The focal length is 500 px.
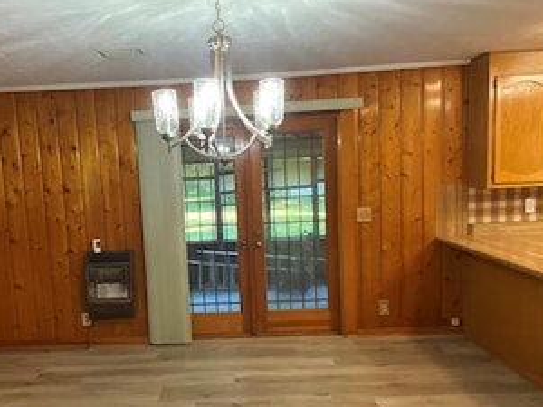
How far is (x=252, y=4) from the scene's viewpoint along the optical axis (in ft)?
8.03

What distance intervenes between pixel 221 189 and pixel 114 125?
1073 millimetres

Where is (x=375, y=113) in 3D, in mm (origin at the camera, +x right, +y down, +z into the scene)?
(833, -745, 4295)

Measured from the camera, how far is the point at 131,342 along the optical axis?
14.1 feet

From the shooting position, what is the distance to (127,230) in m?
4.27

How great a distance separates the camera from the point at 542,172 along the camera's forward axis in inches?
160

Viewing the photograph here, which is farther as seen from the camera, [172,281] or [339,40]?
[172,281]

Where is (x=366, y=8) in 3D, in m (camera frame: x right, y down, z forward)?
(0.46, -0.99, 2.63)

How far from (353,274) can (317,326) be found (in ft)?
1.93

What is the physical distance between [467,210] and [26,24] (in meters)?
3.62

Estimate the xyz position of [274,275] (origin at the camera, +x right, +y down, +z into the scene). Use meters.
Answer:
(0.00, 0.65, 4.45)

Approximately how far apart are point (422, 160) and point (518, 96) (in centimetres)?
81

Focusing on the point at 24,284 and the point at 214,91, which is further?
the point at 24,284

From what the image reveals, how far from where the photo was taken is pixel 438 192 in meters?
4.39

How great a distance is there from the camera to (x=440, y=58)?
4100 millimetres

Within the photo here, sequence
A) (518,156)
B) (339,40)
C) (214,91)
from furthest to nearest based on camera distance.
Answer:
(518,156) > (339,40) > (214,91)

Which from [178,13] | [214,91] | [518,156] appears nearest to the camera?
[214,91]

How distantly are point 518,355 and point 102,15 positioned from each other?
3.49 meters

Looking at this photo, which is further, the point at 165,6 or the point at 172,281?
the point at 172,281

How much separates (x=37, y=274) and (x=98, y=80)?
1786 mm

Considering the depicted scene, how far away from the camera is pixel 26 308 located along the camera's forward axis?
4.20 meters

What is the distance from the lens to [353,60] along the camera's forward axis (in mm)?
3921

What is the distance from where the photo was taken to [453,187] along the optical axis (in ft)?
14.4
